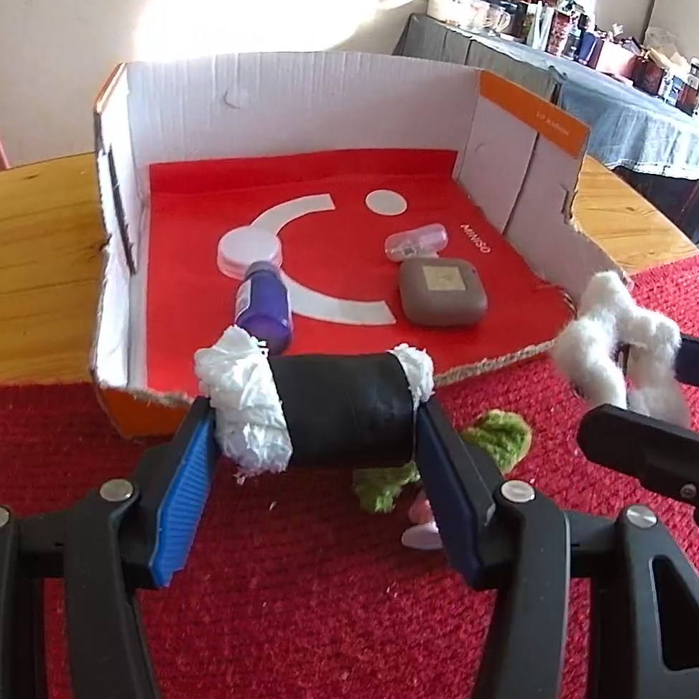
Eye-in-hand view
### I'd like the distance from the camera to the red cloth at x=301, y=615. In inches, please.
5.2

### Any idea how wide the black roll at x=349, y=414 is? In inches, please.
1.3

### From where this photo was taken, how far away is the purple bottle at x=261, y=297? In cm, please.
20.5

